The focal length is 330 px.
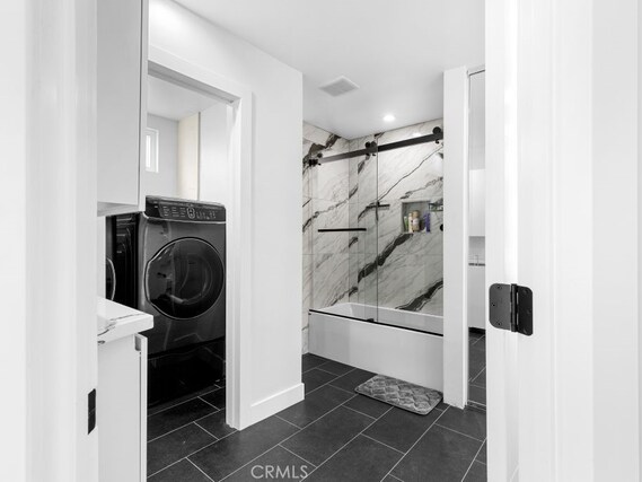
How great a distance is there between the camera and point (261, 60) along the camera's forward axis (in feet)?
7.43

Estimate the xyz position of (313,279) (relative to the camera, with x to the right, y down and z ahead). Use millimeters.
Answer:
(-94, 432, 3737)

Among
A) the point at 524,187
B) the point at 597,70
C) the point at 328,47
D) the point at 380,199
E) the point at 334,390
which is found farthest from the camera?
the point at 380,199

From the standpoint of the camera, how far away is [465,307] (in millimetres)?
2471

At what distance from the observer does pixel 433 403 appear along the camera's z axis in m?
2.44

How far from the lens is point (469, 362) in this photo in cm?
263

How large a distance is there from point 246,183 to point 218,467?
1613 mm

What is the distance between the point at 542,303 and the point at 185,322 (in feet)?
7.85

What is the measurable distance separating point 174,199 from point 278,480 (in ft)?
6.48

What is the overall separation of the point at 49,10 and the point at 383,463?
2129 millimetres

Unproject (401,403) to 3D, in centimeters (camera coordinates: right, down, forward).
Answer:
(58, 118, 243)

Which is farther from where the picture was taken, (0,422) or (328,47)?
(328,47)

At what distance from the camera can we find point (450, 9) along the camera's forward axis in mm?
1877

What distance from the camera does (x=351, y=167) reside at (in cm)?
363

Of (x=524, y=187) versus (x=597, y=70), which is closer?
(x=597, y=70)

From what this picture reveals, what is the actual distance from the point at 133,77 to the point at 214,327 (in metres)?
2.25

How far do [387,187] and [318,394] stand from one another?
198cm

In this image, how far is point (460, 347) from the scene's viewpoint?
96.9 inches

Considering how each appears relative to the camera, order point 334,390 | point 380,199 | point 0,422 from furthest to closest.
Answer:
point 380,199, point 334,390, point 0,422

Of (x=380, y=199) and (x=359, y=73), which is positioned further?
(x=380, y=199)

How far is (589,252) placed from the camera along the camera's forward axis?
0.55 m

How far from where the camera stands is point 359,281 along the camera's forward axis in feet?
11.8

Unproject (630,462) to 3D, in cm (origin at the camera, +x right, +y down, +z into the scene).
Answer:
(47, 33, 51)
